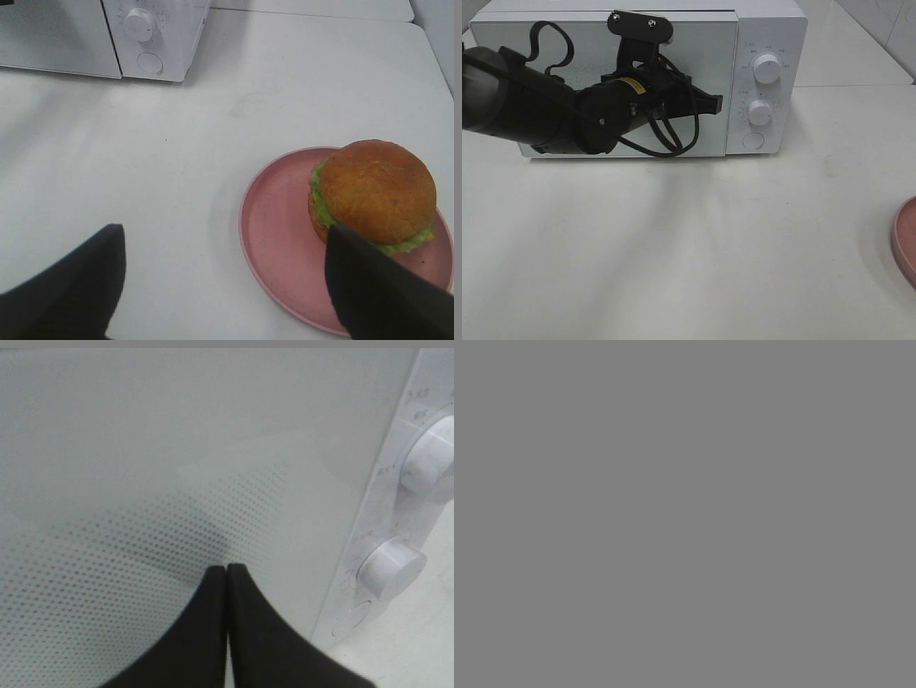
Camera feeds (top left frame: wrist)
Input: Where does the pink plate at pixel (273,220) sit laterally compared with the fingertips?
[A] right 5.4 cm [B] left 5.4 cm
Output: A
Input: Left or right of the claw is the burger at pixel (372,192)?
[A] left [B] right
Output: B
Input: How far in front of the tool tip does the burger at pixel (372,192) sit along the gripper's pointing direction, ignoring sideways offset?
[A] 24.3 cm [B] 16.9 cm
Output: B
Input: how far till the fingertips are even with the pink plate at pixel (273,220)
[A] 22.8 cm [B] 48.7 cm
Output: A
